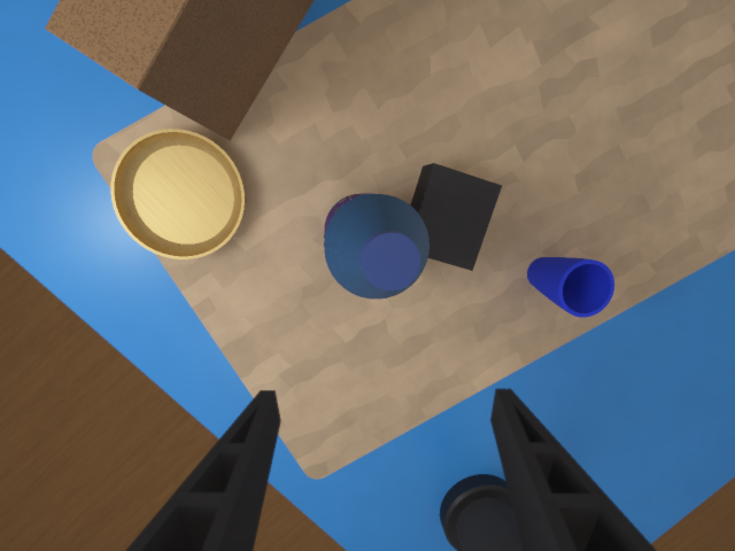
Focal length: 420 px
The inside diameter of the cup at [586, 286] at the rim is 4.3 cm.
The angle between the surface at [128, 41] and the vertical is 90°.
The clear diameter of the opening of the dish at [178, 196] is 10.4 cm.
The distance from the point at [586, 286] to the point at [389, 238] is 25.5 cm.
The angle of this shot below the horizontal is 77°.
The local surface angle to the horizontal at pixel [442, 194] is 0°.
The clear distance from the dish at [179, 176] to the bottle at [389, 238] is 7.1 cm.
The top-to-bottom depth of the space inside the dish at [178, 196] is 1.4 cm.
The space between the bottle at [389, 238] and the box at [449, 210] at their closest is 0.5 cm.
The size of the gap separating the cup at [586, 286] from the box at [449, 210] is 6.5 cm.
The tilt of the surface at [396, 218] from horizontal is 60°.
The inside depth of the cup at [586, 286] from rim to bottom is 6.9 cm.
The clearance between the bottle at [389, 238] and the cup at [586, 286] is 13.1 cm.
